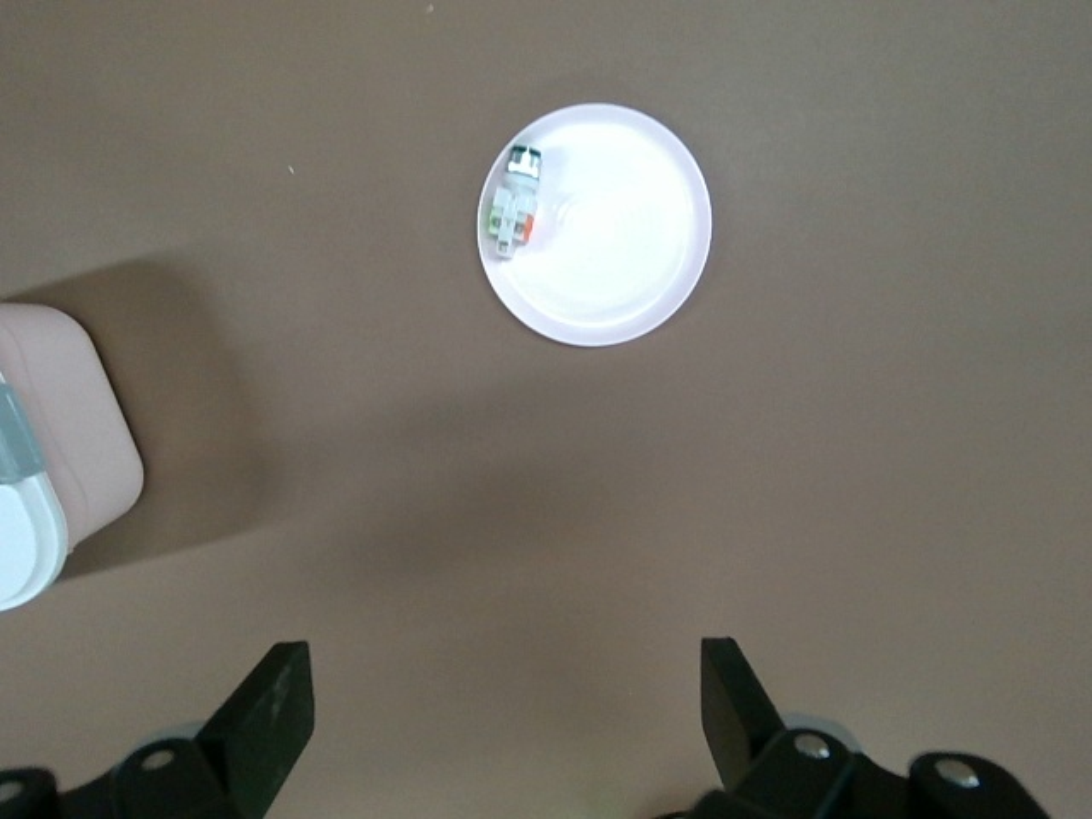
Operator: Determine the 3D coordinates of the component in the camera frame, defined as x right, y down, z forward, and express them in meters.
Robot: [-0.028, -0.156, 0.500]
